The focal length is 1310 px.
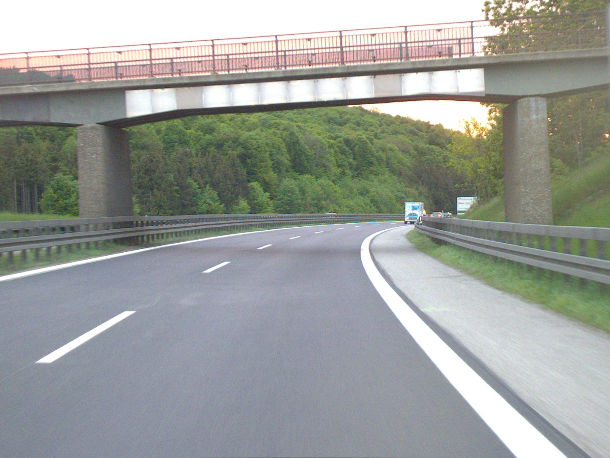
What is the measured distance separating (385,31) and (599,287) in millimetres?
25099

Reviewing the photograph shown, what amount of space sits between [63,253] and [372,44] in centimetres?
1373

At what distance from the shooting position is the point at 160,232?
5120 cm

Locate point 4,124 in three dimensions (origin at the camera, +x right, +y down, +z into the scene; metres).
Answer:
(-11.88, -4.08, 51.50)

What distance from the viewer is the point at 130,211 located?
159 ft

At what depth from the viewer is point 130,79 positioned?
46.2 m

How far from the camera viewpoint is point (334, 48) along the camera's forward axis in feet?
148

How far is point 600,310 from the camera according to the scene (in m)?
17.7

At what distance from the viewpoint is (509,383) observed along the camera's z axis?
11.5 m

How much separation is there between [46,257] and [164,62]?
12.4 meters

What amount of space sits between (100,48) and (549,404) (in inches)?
1488

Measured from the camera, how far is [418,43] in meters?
44.8

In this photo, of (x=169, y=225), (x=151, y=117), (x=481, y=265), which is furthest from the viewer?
(x=169, y=225)

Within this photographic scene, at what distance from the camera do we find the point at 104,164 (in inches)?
1824

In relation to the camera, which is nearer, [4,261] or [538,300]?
[538,300]

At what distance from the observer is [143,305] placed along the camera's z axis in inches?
799

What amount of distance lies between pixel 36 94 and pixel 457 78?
589 inches

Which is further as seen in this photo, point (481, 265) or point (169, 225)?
point (169, 225)

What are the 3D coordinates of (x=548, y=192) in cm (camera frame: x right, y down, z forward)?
(823, -121, 4419)

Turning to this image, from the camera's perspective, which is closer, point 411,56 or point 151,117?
point 411,56

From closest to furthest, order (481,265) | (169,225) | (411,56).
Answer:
(481,265) → (411,56) → (169,225)

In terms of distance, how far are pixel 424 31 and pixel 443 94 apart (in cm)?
224

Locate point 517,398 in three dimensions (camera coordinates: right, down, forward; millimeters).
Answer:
(1721, 1361, 10606)
